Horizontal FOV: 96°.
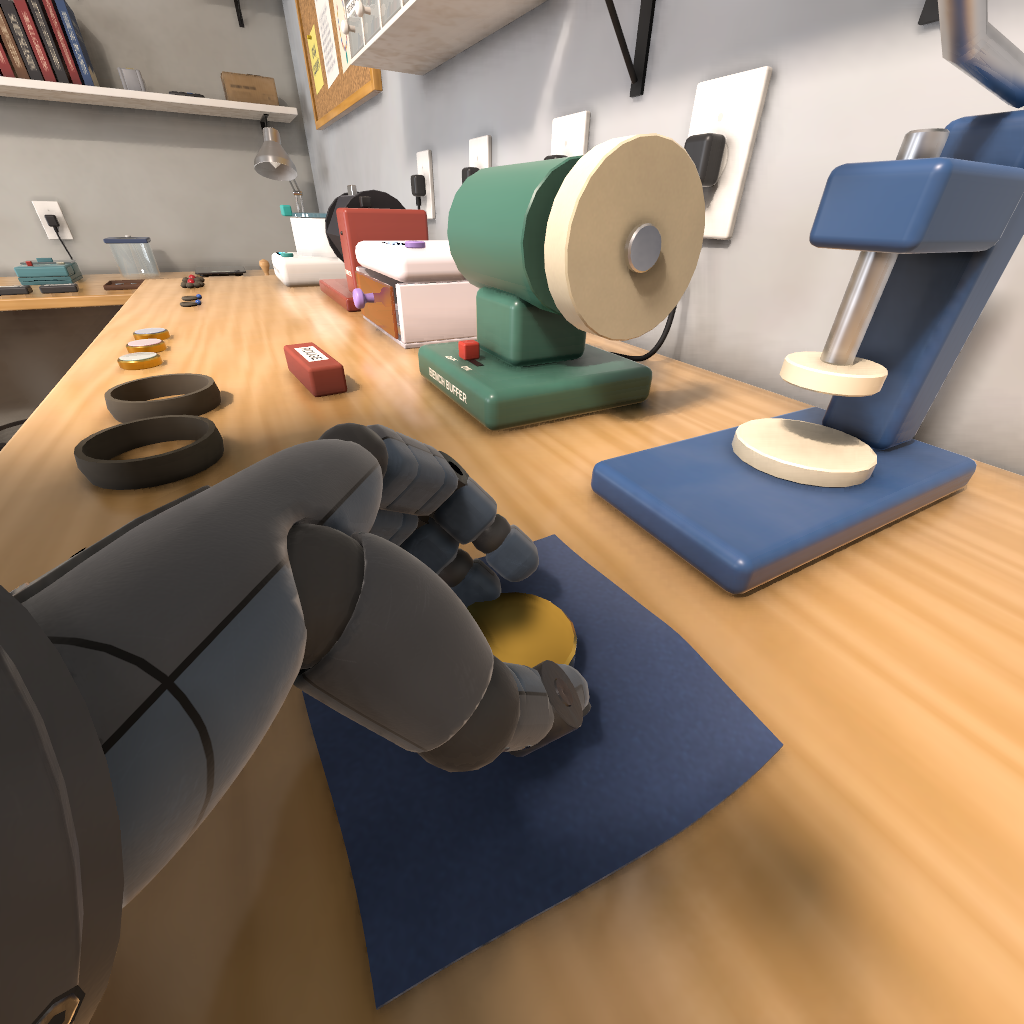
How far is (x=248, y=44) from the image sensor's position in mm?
1634

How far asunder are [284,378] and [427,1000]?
0.434 meters

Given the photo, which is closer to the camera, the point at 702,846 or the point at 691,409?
the point at 702,846

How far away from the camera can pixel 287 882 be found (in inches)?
4.18

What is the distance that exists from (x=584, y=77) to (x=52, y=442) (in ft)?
2.042

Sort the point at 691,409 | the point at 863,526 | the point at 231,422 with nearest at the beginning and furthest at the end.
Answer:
1. the point at 863,526
2. the point at 231,422
3. the point at 691,409

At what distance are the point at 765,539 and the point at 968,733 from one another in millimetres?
82

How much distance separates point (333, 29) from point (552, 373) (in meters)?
1.499

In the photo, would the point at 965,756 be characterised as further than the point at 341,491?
Yes

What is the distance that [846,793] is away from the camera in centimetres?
12.5

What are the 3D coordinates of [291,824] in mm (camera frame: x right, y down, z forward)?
(-56, 79, 116)

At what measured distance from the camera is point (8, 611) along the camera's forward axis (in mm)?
40

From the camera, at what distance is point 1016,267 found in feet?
0.881

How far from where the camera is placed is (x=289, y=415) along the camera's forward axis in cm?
34.2

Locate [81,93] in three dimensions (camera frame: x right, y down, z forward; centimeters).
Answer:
(-129.3, -125.7, 137.7)

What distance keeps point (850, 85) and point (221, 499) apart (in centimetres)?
46.9

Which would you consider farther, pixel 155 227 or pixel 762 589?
pixel 155 227

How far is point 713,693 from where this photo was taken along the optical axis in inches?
5.85

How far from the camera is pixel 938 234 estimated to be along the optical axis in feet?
0.577

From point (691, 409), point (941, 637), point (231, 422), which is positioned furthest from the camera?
point (691, 409)

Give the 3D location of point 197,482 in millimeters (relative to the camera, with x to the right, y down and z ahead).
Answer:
(-177, -17, 257)

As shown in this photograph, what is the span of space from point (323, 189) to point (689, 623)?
2223 mm

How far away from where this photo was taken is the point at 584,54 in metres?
0.507
